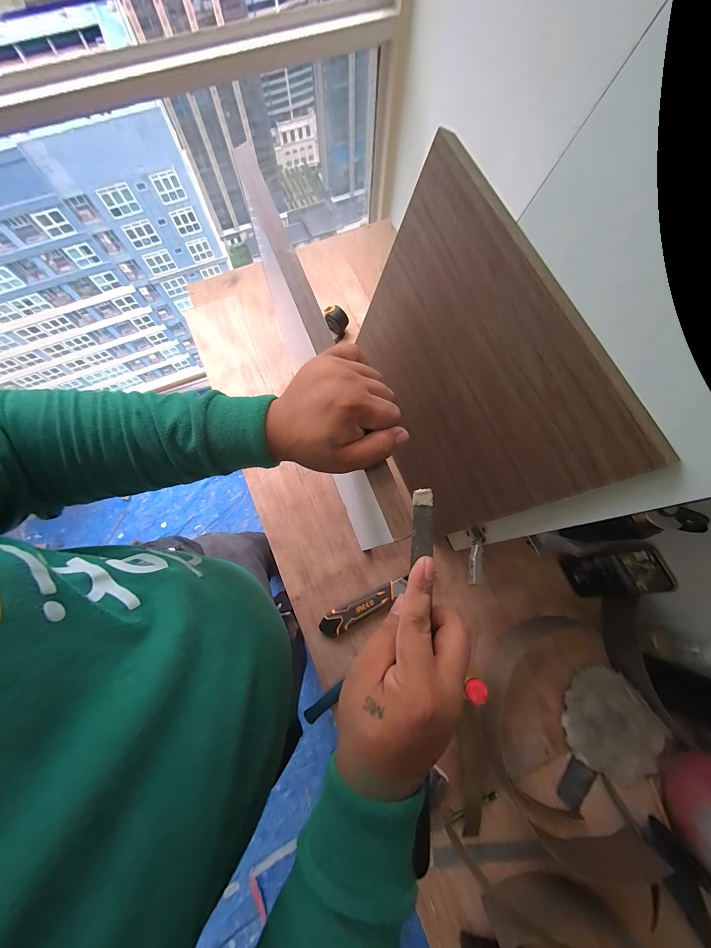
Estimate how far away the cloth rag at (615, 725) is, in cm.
59.6
